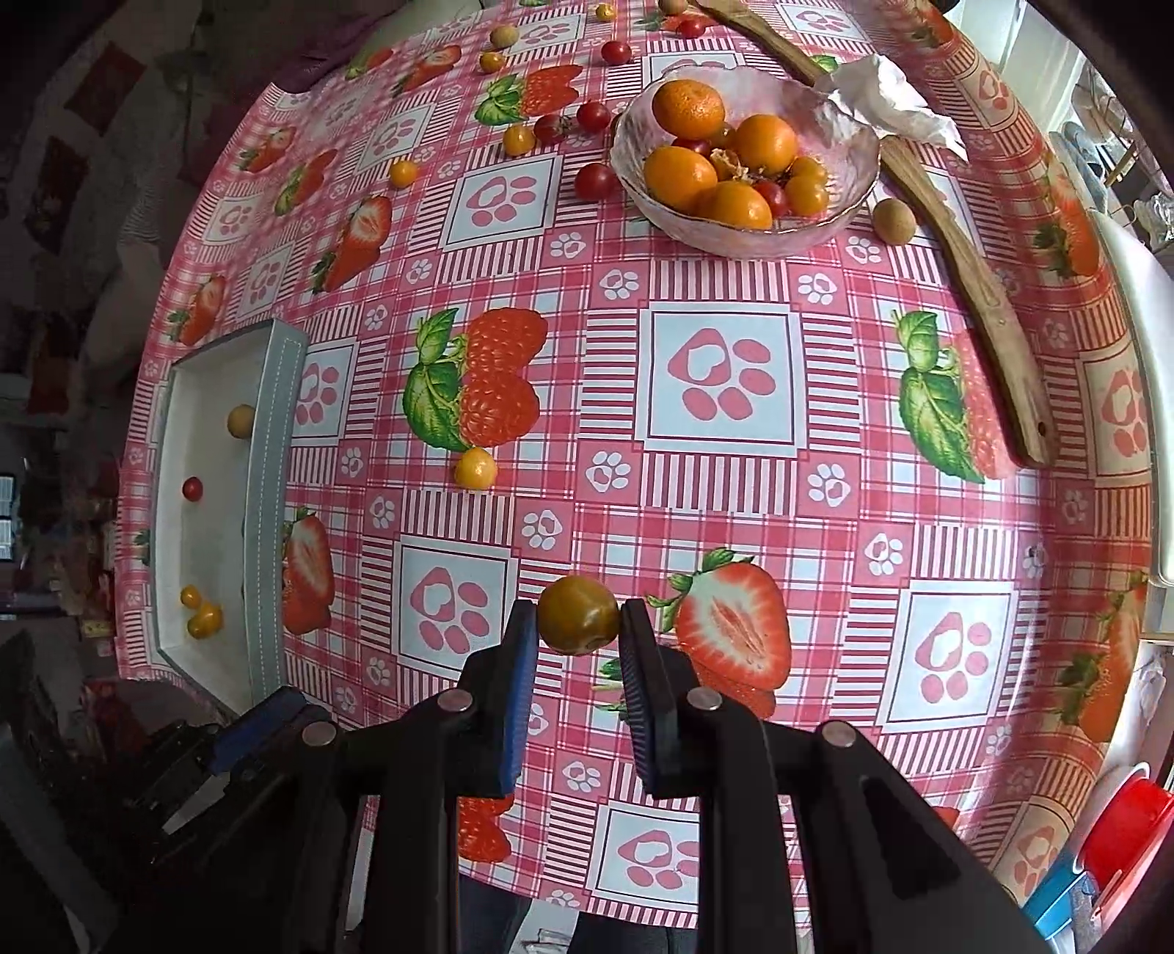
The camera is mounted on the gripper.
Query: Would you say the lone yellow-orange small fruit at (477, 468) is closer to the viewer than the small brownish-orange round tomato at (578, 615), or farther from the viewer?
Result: Farther.
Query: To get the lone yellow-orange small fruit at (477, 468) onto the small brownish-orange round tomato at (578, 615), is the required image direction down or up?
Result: Down.
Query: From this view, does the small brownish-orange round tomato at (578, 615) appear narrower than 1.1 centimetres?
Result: No.
